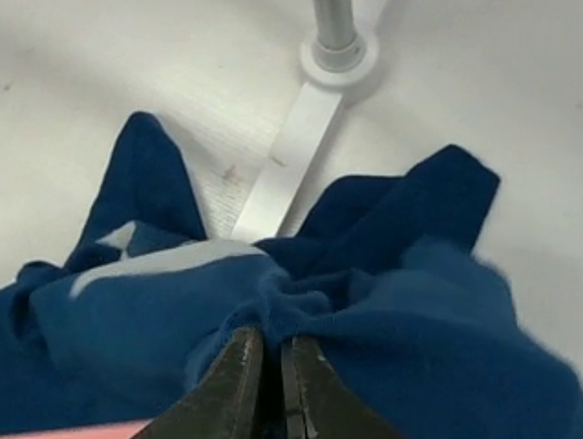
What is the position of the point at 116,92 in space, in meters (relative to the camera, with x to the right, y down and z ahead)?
(-0.131, -0.094, 0.537)

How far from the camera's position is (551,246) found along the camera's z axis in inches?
18.50

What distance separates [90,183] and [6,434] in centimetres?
18.0

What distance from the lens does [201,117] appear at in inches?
20.58

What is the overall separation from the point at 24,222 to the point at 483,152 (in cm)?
32.5

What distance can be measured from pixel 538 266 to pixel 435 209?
0.07 meters

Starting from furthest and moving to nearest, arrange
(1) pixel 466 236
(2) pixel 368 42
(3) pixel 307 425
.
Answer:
(2) pixel 368 42 > (1) pixel 466 236 > (3) pixel 307 425

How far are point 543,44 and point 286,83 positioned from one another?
18.4cm

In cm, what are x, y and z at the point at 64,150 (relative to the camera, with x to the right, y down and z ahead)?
(-16.6, -5.0, 52.5)

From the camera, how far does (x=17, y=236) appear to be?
507 mm

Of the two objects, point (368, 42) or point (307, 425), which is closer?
point (307, 425)

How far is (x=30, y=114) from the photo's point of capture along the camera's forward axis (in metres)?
0.54

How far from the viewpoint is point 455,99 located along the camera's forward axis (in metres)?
0.51

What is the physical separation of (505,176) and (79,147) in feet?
0.99

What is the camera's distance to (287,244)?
17.68 inches

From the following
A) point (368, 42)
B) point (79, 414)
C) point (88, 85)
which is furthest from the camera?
point (88, 85)

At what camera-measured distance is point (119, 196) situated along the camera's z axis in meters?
0.48

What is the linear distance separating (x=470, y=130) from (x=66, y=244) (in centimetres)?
29.1

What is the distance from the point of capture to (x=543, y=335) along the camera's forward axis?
0.45 metres

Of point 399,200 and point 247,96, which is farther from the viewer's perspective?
point 247,96

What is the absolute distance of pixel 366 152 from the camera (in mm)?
502

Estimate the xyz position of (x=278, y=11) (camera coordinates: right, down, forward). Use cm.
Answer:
(-1.0, -15.5, 54.5)

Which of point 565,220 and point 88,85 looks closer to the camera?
point 565,220
